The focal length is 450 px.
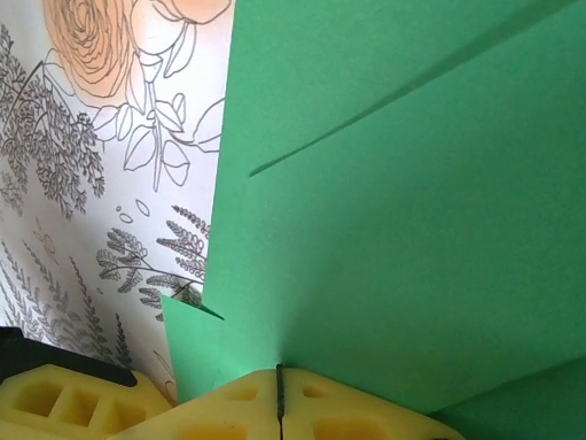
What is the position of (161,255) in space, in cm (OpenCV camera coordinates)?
(-3.3, 0.9, 11.1)

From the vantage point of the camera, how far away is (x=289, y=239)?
7.8 cm

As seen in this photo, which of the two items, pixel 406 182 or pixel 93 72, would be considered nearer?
pixel 406 182

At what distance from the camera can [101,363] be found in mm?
133

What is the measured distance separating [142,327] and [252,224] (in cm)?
6.8

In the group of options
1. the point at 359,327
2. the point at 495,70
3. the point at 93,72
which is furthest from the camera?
the point at 93,72

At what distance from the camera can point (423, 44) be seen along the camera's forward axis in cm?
5.3

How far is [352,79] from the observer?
6.1cm

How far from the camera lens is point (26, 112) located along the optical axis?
13.6 centimetres

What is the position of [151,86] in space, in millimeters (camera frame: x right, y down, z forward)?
(-29, -28, 92)

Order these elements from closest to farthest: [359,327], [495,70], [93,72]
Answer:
[495,70], [359,327], [93,72]

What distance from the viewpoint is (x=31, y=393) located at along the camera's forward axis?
118 millimetres

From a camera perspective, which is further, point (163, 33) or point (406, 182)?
point (163, 33)

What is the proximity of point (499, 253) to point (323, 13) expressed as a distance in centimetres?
3.9

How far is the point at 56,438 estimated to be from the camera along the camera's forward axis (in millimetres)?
109

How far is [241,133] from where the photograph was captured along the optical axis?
3.10 inches

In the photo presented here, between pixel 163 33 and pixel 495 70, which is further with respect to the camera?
pixel 163 33

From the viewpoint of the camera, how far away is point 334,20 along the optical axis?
60 millimetres

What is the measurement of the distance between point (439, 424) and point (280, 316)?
33 millimetres

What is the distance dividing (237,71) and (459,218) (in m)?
0.043

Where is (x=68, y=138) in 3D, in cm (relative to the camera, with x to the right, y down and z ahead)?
(-6.4, -2.3, 12.3)

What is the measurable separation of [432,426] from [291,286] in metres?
0.031
